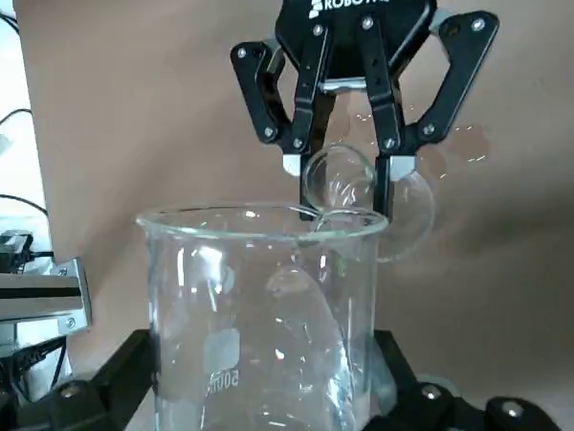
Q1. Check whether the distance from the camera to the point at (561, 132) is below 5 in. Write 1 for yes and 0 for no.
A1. 0

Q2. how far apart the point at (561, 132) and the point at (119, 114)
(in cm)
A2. roughly 46.5 cm

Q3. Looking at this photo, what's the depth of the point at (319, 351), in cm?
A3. roughly 14.0 cm

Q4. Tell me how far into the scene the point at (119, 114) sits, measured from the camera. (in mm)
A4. roughly 454 mm

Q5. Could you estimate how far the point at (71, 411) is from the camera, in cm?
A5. roughly 8.7 cm

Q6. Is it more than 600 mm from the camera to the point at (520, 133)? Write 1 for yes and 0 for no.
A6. 0

